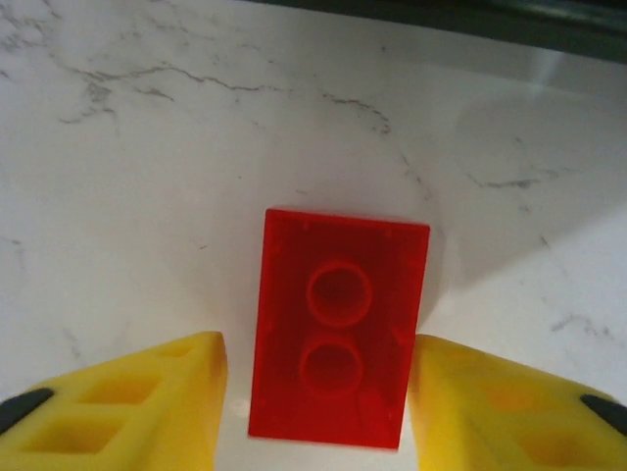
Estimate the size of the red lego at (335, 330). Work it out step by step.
Physical size ~ 5.1 cm
Edges: (324, 442), (348, 217)
Size in the image = sqrt((348 - 324)**2 + (442 - 217)**2) = 226 px
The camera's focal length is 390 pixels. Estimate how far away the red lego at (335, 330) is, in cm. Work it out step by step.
Depth = focal length * physical size / size in the image = 390 * 5.1 / 226 = 8.8 cm
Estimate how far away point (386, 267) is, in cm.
8.1
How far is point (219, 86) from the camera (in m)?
0.093
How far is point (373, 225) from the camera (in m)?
0.080
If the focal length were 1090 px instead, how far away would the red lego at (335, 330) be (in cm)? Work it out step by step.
Depth = focal length * physical size / size in the image = 1090 * 5.1 / 226 = 24.6 cm
